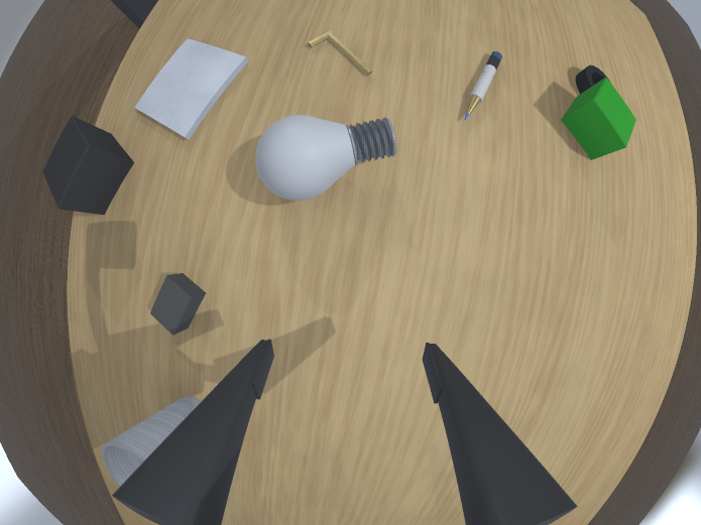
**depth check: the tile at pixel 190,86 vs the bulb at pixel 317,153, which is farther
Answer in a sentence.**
Of the tile at pixel 190,86 and the bulb at pixel 317,153, the more remote from the camera is the tile.

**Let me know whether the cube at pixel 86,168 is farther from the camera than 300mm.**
No.

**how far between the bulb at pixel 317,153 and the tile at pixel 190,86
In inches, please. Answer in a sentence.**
The bulb at pixel 317,153 and the tile at pixel 190,86 sit about 6.1in from each other.

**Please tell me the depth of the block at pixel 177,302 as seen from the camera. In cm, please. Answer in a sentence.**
From the lens, the block at pixel 177,302 is about 16.9cm away.

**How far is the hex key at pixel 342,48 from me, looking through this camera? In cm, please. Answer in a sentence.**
From the lens, the hex key at pixel 342,48 is about 17.7cm away.

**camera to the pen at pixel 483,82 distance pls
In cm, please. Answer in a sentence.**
The depth of the pen at pixel 483,82 is 17.2cm.

